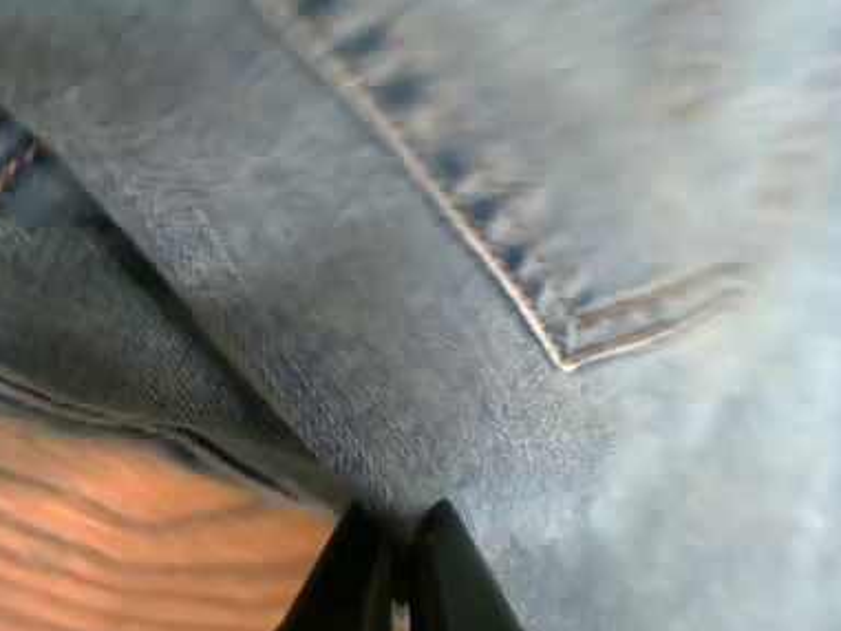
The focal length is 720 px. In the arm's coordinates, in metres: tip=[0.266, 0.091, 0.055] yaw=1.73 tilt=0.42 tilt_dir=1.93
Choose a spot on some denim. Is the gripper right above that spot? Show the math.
Denim: pixel (499, 204)
Spot straight below the gripper: (283, 336)
Gap right in the picture ≈ 0.052 m
Gap up in the picture ≈ 0.022 m
Picture right, in the arm's axes = (cos(yaw), sin(yaw)) = (cos(1.73), sin(1.73)) = (-0.159, 0.987)
Picture up, in the arm's axes = (-sin(yaw), cos(yaw)) = (-0.987, -0.159)
Move = gap right · picture right + gap up · picture up = 0.052 · (-0.159, 0.987) + 0.022 · (-0.987, -0.159) = (-0.030, 0.048) m
Goal = tip + move = (0.266, 0.091) + (-0.030, 0.048) = (0.236, 0.139) m
Distance to move = √((-0.030)² + 0.048²) = 0.057 m
Lined up (within 0.02 m)? 0.057 ≥ 0.02, so no
